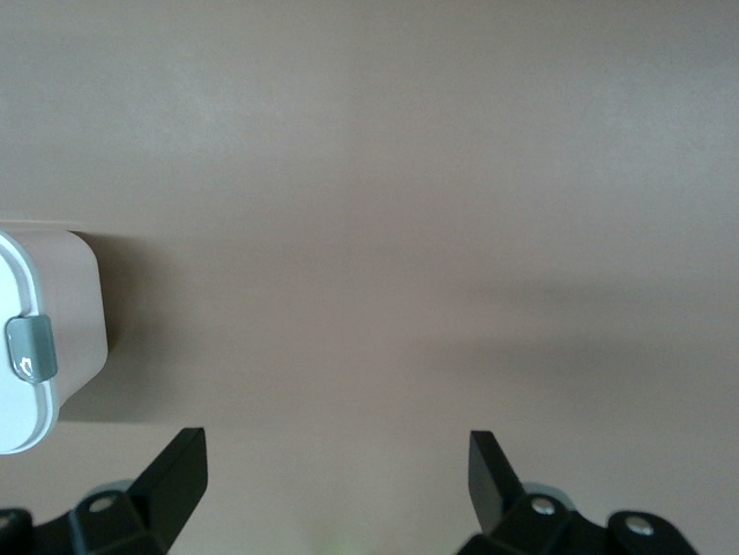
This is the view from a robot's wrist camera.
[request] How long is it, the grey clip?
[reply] 67 mm
